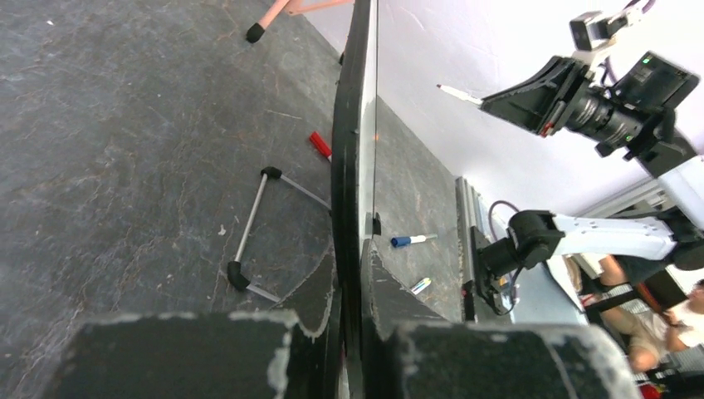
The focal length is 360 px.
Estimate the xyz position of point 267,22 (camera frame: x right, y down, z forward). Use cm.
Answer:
(-13.5, -26.9, 53.6)

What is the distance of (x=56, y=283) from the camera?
21.4cm

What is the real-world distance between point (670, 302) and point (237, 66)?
352.5cm

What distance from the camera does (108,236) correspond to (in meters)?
0.249

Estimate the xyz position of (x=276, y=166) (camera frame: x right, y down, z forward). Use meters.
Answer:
(-0.096, -0.041, 0.423)

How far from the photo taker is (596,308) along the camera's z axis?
2.973 meters

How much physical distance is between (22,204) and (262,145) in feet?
0.773

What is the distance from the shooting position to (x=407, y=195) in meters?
0.642

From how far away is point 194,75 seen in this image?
40.8 cm

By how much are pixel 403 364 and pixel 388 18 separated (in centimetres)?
84.1

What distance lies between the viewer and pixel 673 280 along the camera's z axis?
2682 mm

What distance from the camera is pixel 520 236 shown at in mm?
629

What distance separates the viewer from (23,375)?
18.4 cm

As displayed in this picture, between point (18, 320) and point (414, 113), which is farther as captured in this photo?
point (414, 113)

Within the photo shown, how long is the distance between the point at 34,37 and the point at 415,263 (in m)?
0.479

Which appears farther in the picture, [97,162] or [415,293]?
[415,293]

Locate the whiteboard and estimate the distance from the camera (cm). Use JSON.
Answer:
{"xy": [349, 125], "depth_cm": 8.9}
